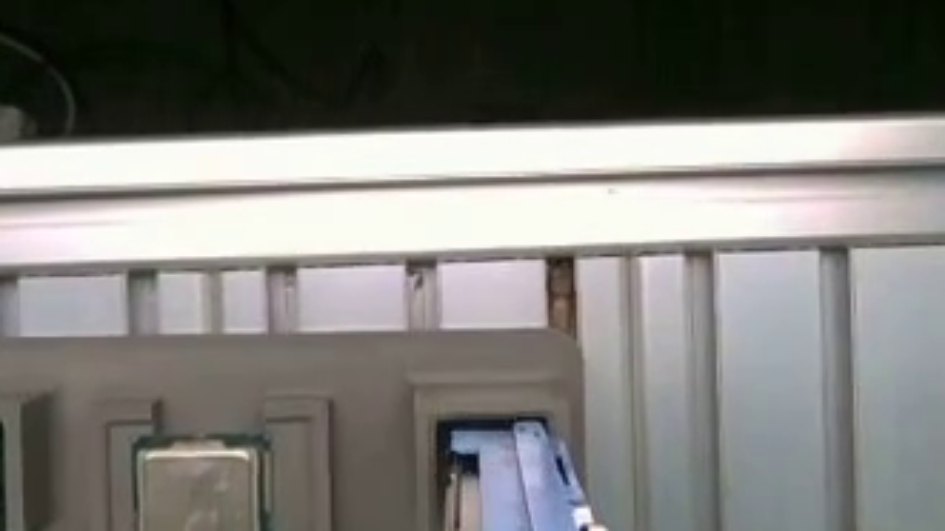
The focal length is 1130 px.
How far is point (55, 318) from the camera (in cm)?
32.0
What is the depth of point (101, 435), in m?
0.304
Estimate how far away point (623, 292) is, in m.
0.327
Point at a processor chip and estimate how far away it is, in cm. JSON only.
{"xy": [195, 486], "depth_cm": 30.2}
